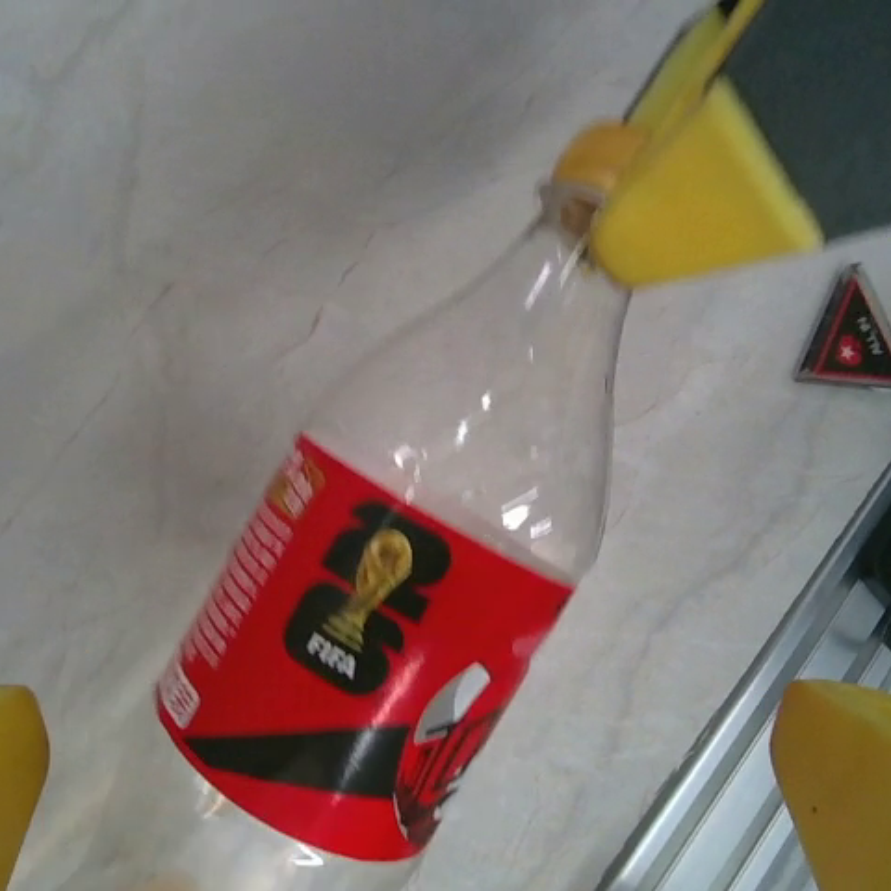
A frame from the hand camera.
the red triangular tag at [852, 331] horizontal side vs hand: Right.
end effector to the red triangular tag at [852, 331] axial: 10.6 in.
